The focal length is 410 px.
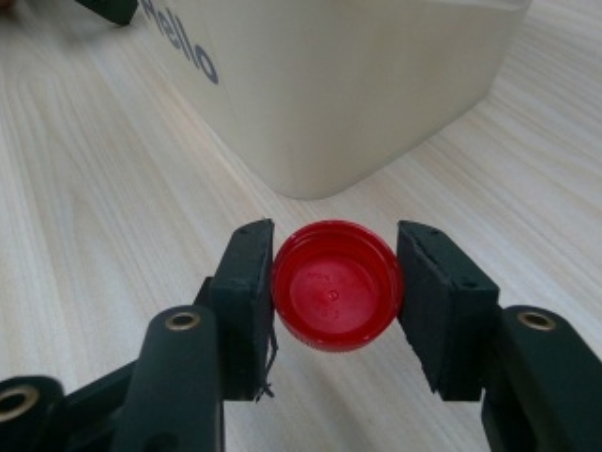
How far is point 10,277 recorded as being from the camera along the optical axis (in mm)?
169

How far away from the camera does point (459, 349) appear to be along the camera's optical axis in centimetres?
7.2

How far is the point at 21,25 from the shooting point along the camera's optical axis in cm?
27.3

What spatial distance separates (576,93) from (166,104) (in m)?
0.216

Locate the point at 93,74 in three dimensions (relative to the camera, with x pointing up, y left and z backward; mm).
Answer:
(90, 123, -240)

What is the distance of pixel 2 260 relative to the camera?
173 millimetres

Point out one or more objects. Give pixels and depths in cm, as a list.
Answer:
- table [44, 189]: 19.4 cm
- cream tub [345, 85]: 13.2 cm

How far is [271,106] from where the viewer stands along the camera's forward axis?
0.139 m

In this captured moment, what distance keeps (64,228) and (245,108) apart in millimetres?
99

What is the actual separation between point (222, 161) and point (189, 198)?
26 mm

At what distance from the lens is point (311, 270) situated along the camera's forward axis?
0.093 meters

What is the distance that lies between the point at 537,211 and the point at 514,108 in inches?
2.53

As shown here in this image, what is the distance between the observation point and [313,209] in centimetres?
17.9

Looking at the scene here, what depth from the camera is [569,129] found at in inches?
7.75

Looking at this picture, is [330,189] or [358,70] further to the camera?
[330,189]

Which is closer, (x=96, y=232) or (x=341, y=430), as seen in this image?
(x=341, y=430)

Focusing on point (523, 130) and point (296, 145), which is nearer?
point (296, 145)

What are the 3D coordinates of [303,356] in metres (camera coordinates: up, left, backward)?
(-0.046, -0.001, -0.145)
